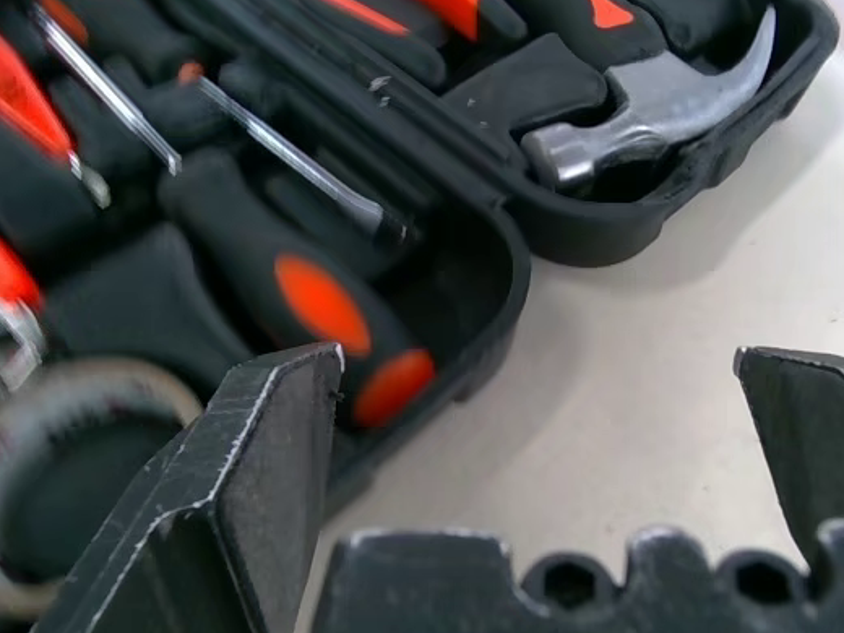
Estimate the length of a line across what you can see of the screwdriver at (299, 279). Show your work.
Real size ≈ 2.2 cm
Edges: (255, 322), (324, 255)
Size in the image = √((324 - 255)² + (322 - 255)²) = 96 px
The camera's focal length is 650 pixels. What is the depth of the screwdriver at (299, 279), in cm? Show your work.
Distance = focal length × real size / size in the image = 650 × 2.2 / 96 = 14.9 cm
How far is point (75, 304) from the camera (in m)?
0.145
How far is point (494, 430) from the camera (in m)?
0.154
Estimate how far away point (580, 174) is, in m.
0.173
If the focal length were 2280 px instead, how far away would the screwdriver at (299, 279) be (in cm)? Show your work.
Distance = focal length × real size / size in the image = 2280 × 2.2 / 96 = 52.2 cm
